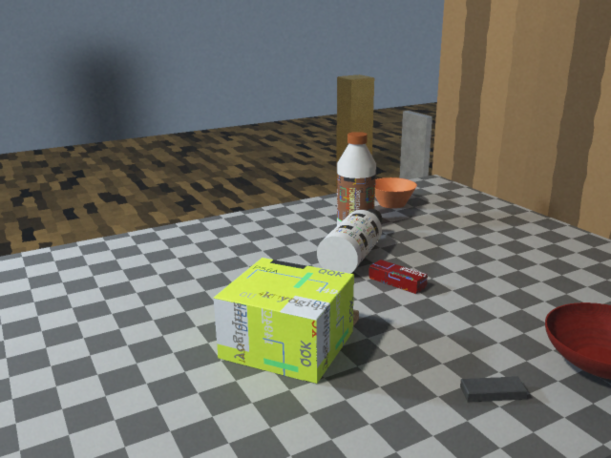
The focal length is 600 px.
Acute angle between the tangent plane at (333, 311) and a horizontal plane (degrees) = 90
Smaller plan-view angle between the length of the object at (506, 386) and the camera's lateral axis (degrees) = 3
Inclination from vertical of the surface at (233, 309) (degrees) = 0
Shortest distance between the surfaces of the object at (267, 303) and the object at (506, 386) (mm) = 129
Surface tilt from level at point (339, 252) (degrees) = 90
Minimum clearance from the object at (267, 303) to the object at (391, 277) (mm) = 124
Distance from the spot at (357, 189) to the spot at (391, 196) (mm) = 130
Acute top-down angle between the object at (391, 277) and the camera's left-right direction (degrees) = 40
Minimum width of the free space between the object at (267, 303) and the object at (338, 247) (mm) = 126
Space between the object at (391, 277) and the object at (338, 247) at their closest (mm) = 14
